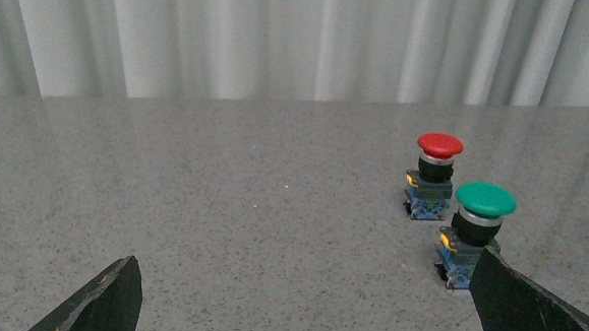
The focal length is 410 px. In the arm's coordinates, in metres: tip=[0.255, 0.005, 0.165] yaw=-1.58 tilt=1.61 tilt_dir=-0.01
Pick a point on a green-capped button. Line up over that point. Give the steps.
Green-capped button: pixel (488, 200)
Where the gripper would land: below the picture
Gap right in the picture ≈ 0.145 m
Gap up in the picture ≈ 0.155 m
Picture right, in the arm's axes = (cos(yaw), sin(yaw)) = (cos(-1.58), sin(-1.58)) = (-0.009, -1.000)
Picture up, in the arm's axes = (-sin(yaw), cos(yaw)) = (1.000, -0.009)
Move = gap right × picture right + gap up × picture up = 0.145 × (-0.009, -1.000) + 0.155 × (1.000, -0.009) = (0.154, -0.146) m
Goal = tip + move = (0.255, 0.005) + (0.154, -0.146) = (0.409, -0.141) m
Distance to move = √(0.154² + (-0.146)²) = 0.212 m
Lined up already (within 0.02 m)? 0.212 ≥ 0.02, so no
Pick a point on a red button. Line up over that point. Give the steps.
Red button: pixel (438, 144)
Where the gripper would land: below the picture
Gap right in the picture ≈ 0.143 m
Gap up in the picture ≈ 0.242 m
Picture right, in the arm's axes = (cos(yaw), sin(yaw)) = (cos(-1.58), sin(-1.58)) = (-0.009, -1.000)
Picture up, in the arm's axes = (-sin(yaw), cos(yaw)) = (1.000, -0.009)
Move = gap right × picture right + gap up × picture up = 0.143 × (-0.009, -1.000) + 0.242 × (1.000, -0.009) = (0.241, -0.145) m
Goal = tip + move = (0.255, 0.005) + (0.241, -0.145) = (0.496, -0.140) m
Distance to move = √(0.241² + (-0.145)²) = 0.281 m
Lined up already (within 0.02 m)? 0.281 ≥ 0.02, so no
